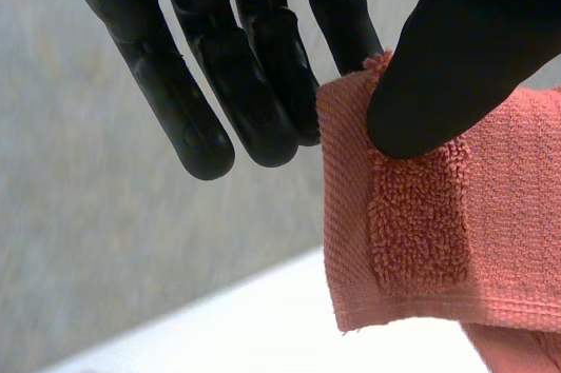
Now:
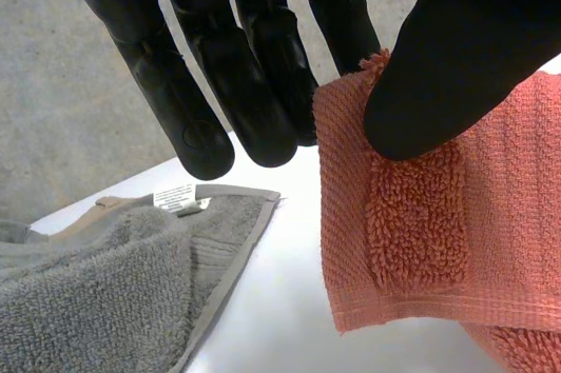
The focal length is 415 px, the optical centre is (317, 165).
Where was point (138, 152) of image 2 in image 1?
[119, 317]
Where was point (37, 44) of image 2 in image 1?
[42, 221]
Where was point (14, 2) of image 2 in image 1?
[30, 187]
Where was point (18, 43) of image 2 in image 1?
[26, 221]
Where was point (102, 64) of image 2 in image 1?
[98, 238]
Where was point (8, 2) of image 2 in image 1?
[25, 187]
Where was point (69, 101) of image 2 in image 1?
[61, 271]
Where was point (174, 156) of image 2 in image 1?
[153, 321]
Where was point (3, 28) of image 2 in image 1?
[15, 208]
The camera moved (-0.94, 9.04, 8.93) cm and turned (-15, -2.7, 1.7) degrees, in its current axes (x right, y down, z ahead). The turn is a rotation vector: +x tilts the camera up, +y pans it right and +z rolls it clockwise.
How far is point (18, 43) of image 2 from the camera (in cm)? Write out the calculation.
Match in image 1: (26, 221)
Lens distortion: small
Corrected for the turn = (26, 221) rotated by (15, 2.7, -1.7) degrees = (55, 120)
Shift in y = 120 - 43 = 77 px
Pixels from centre = 120 - 165 = -45 px
Depth = (focal length * move down - pixels from centre * move ahead) / shift = (415 * 9.04 - (-45) * 8.93) / 77 = (3751.6 - (-401.85)) / 77 = 4153.45 / 77 = 53.9 cm
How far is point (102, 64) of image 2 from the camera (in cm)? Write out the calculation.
Match in image 1: (98, 238)
Lens distortion: small
Corrected for the turn = (98, 238) rotated by (15, 2.7, -1.7) degrees = (126, 134)
Shift in y = 134 - 64 = 70 px
Pixels from centre = 134 - 165 = -31 px
Depth = (focal length * move down - pixels from centre * move ahead) / shift = (415 * 9.04 - (-31) * 8.93) / 70 = (3751.6 - (-276.83)) / 70 = 4028.43 / 70 = 57.5 cm
